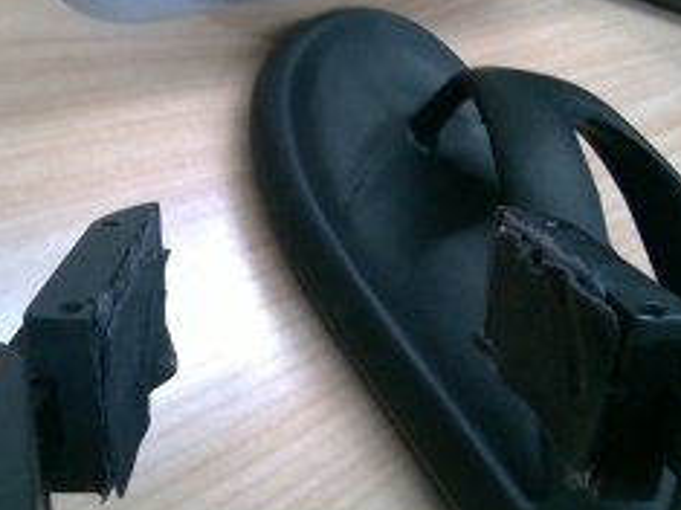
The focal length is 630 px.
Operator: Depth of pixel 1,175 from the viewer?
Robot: It's 164 millimeters away.
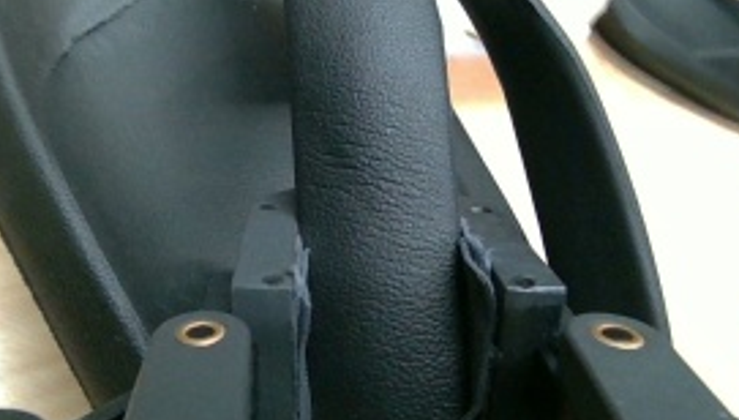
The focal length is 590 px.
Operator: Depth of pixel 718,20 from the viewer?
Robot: It's 421 millimeters away.
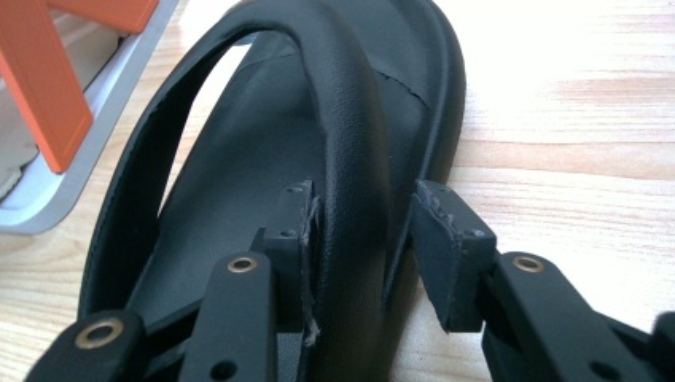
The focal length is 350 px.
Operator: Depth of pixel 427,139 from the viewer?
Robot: It's 127 millimeters away.
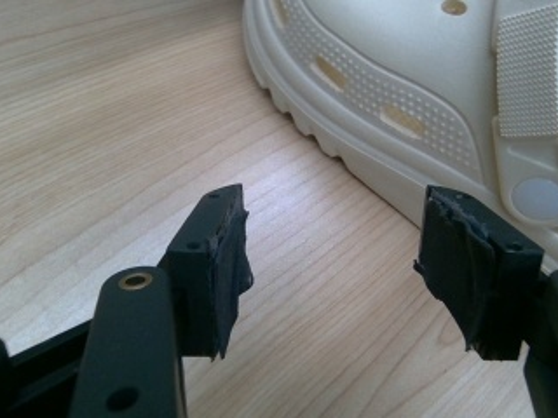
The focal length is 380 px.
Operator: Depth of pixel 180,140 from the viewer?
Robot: It's 170 millimeters away.
